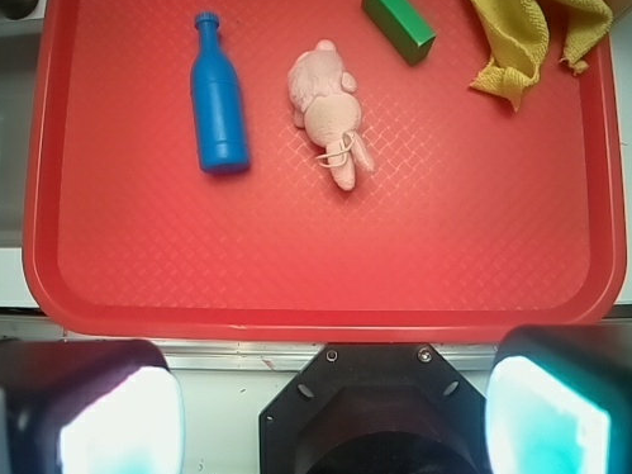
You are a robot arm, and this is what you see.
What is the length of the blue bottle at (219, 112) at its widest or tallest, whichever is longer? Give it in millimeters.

approximately 114 mm

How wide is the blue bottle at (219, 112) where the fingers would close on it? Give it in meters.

approximately 0.033 m

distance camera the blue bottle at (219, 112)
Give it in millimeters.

approximately 271 mm

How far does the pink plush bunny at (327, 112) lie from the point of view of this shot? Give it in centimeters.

approximately 25.7 cm

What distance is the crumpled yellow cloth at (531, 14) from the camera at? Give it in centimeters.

approximately 26.6 cm

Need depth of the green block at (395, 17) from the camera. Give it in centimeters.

approximately 27.4 cm

